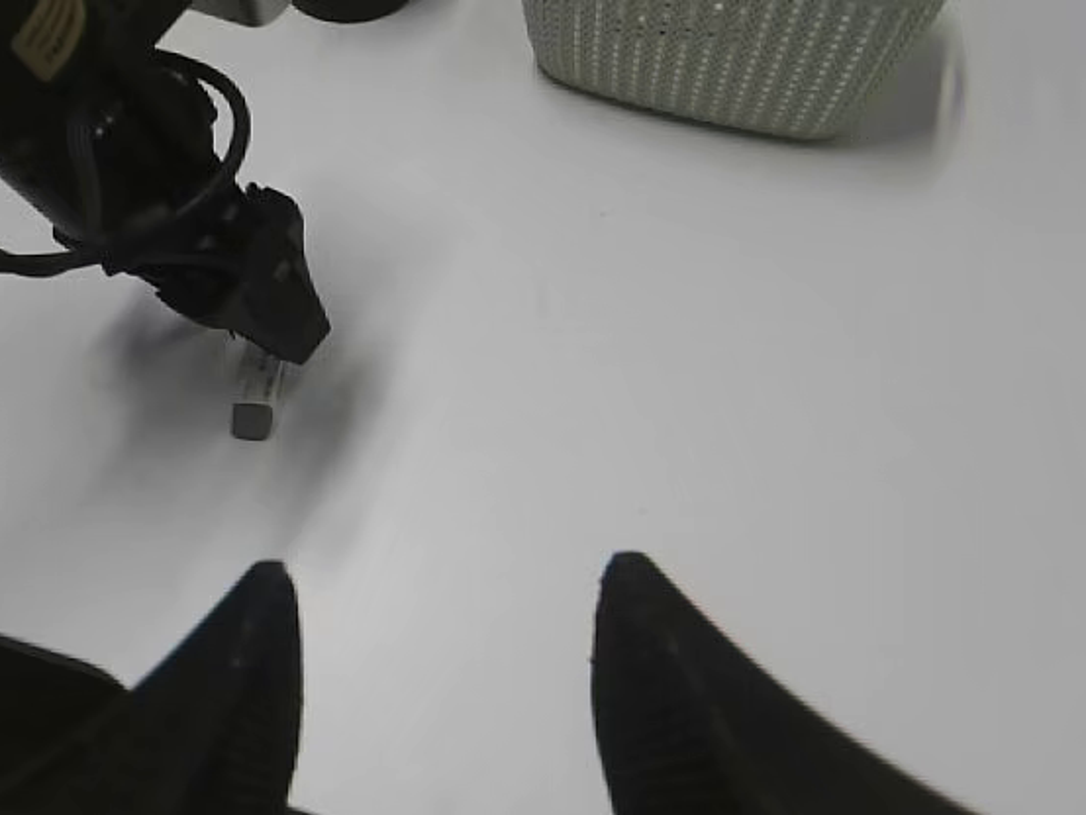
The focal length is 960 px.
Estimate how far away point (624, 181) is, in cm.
44.9
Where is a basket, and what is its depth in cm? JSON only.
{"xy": [769, 67], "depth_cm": 42.7}
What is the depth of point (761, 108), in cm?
44.8
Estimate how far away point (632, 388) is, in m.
0.384
